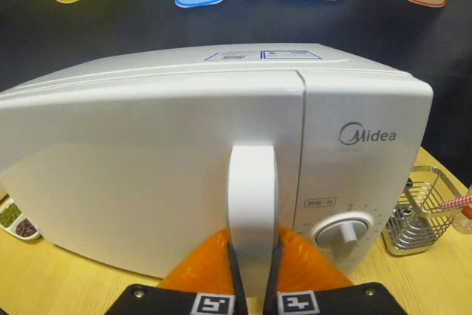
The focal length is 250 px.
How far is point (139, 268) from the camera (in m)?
0.18
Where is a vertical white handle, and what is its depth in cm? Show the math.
Location: (253, 189)
Endpoints: (227, 221), (277, 221)
Apparent size = 277 - 227 = 50 px
Real size ~ 2.2 cm
Distance from the camera = focal length * real size / apparent size = 250 * 2.2 / 50 = 11.0 cm
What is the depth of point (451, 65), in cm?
39.8
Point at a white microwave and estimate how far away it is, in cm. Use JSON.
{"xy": [369, 107], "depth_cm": 10.5}
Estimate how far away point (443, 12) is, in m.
0.36
